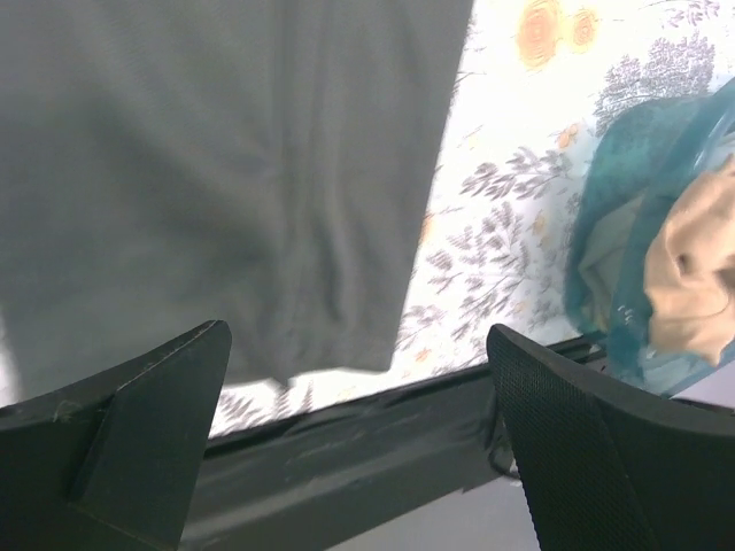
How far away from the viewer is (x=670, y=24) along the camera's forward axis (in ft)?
1.069

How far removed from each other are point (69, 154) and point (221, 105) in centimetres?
6.2

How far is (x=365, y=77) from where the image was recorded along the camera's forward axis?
0.726ft

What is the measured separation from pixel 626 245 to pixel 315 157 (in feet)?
0.675

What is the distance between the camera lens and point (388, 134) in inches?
9.45

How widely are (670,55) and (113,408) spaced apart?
1.405 ft

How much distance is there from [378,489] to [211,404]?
0.256 m

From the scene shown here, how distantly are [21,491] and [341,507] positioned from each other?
31.0 centimetres

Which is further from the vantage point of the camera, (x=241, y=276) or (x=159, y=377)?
(x=241, y=276)

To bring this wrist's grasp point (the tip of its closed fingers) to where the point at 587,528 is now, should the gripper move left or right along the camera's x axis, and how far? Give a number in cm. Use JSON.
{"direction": "right", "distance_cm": 4.4}

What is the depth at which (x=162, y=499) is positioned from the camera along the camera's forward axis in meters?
0.102

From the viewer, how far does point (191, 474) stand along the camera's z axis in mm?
120

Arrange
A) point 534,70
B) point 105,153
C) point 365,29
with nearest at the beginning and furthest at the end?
point 105,153
point 365,29
point 534,70

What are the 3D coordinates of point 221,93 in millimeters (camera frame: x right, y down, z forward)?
(-58, -79, 191)

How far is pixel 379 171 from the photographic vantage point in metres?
0.245

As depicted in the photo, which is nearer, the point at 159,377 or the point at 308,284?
the point at 159,377

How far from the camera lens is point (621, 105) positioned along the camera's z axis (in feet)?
1.085

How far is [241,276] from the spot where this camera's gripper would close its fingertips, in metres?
0.098

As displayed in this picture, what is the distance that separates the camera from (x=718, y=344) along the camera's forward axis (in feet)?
0.905

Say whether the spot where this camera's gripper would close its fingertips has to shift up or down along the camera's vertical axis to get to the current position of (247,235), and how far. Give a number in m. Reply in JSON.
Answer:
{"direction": "up", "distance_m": 0.039}

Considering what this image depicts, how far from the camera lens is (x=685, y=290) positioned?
0.866 ft

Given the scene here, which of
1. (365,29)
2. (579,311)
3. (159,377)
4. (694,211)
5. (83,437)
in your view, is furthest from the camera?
(579,311)

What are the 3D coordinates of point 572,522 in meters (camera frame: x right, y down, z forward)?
(0.043, 0.049, 0.089)

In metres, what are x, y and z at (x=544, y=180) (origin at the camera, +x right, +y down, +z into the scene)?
(0.132, -0.070, 0.317)

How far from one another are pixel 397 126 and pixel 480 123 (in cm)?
6.0

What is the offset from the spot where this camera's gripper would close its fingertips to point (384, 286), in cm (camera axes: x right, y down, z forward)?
(1.7, -1.4, 12.7)
